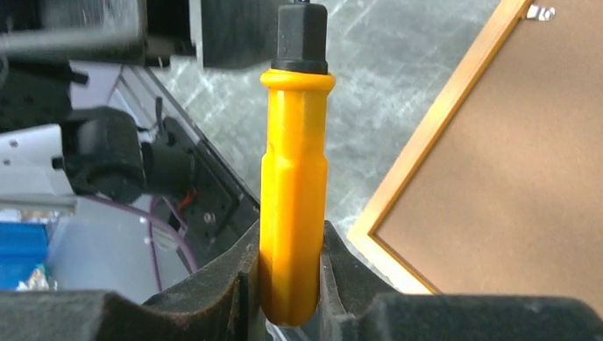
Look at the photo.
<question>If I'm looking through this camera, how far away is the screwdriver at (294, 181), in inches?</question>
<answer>approximately 3.8 in</answer>
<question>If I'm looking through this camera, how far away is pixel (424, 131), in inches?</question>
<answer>approximately 11.0 in</answer>
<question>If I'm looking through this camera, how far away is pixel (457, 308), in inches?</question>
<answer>approximately 1.3 in</answer>
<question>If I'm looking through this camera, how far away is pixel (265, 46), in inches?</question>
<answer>approximately 6.7 in</answer>
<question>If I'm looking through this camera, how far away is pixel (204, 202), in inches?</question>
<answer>approximately 17.6 in</answer>
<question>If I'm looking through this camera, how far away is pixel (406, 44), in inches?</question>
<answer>approximately 12.6 in</answer>
